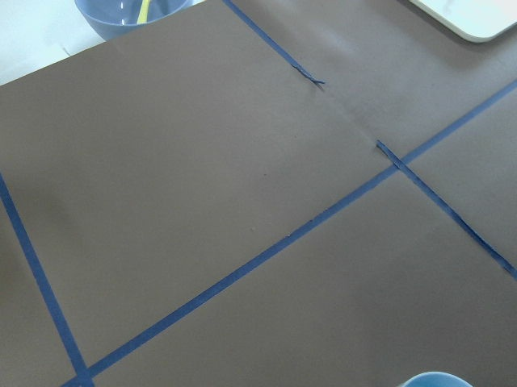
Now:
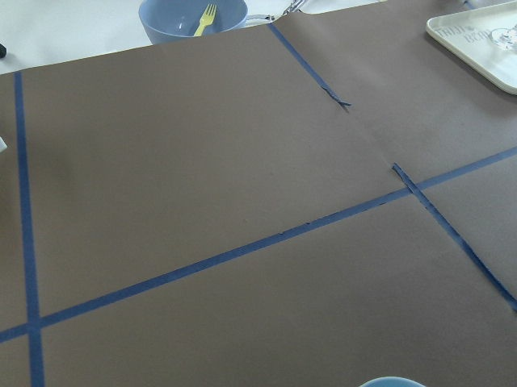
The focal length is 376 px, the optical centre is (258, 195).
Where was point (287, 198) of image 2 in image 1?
[287, 198]
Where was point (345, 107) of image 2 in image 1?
[319, 85]
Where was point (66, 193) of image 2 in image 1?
[69, 236]
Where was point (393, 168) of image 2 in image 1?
[377, 145]
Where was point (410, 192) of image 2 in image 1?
[397, 168]
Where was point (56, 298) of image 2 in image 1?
[96, 346]
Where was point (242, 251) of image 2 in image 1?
[257, 261]
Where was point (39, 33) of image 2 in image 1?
out of view
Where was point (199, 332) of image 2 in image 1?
[239, 348]
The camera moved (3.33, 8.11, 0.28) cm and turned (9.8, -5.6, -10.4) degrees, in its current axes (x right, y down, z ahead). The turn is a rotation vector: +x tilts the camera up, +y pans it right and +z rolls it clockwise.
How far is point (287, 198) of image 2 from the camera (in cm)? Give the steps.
Same point in image 1: (287, 198)
Lens distortion: small
Corrected for the turn = (287, 198) rotated by (-9.8, 5.6, 10.4) degrees = (318, 272)
Shift in y = 272 - 198 = 74 px
Pixels from centre = 272 - 195 = 77 px
Depth = (focal length * move down - pixels from centre * move ahead) / shift = (376 * 8.11 - 77 * 0.28) / 74 = (3049.36 - 21.56) / 74 = 3027.8 / 74 = 40.9 cm
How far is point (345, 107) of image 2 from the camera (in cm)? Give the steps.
Same point in image 1: (319, 85)
Lens distortion: small
Corrected for the turn = (319, 85) rotated by (-9.8, 5.6, 10.4) degrees = (368, 166)
Shift in y = 166 - 107 = 59 px
Pixels from centre = 166 - 195 = -29 px
Depth = (focal length * move down - pixels from centre * move ahead) / shift = (376 * 8.11 - (-29) * 0.28) / 59 = (3049.36 - (-8.12)) / 59 = 3057.48 / 59 = 51.8 cm
